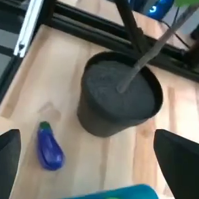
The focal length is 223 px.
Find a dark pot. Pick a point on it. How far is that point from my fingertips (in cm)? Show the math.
Where the fingertips would meet: pixel (93, 138), depth ≈ 10.9 cm
Dark pot: pixel (121, 102), depth ≈ 30.6 cm
Ahead = object depth - fingertip depth = 30.6 - 10.9 = 19.7 cm
Right of the fingertips ≈ 5.8 cm
Down from the fingertips ≈ -1.7 cm
Total distance = √(ahead² + right² + down²) = √(19.7² + 5.8² + (-1.7)²) = 20.6 cm
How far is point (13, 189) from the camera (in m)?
0.289
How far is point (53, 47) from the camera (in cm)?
44.8
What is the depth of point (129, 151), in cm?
36.7
